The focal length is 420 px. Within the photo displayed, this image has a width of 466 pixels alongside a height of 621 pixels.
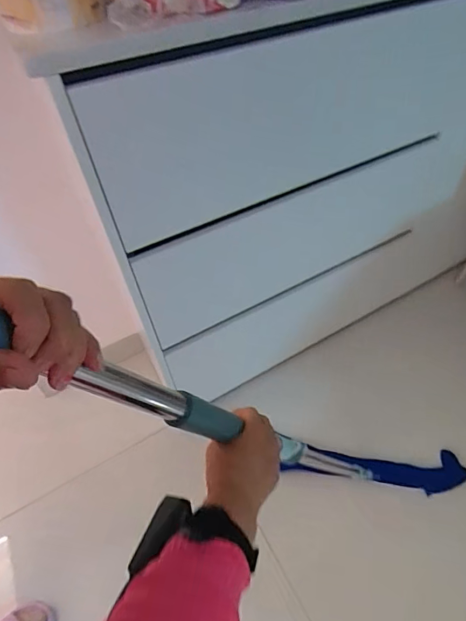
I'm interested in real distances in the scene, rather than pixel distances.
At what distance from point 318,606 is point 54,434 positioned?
2.555 feet

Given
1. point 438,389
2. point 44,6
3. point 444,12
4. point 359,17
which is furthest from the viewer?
point 438,389

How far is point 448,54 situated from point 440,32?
11.9 cm

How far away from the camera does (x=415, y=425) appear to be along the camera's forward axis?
122.1cm

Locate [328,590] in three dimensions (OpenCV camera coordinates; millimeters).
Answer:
(233, 662, 1058)

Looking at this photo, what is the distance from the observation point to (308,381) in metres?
1.213

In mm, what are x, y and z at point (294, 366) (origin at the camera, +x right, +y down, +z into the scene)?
(181, 157, 1223)

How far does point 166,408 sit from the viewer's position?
0.374 metres

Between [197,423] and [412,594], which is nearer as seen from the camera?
[197,423]

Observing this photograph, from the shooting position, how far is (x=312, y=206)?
3.009 ft

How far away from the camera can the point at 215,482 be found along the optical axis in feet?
1.395

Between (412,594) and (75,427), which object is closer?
(412,594)

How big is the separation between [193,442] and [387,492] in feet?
1.804

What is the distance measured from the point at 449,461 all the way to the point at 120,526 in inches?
31.64

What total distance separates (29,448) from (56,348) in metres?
1.064

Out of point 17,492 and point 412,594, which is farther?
point 17,492

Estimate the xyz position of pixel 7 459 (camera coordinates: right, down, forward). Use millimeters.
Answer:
(-565, 370, 1162)

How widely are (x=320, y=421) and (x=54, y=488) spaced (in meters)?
0.697

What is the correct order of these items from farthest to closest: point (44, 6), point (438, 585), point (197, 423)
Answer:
point (438, 585), point (44, 6), point (197, 423)

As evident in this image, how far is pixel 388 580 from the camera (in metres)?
1.042

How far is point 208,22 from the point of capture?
0.583m

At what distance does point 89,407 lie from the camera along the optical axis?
4.009ft

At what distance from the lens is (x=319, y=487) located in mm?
1217
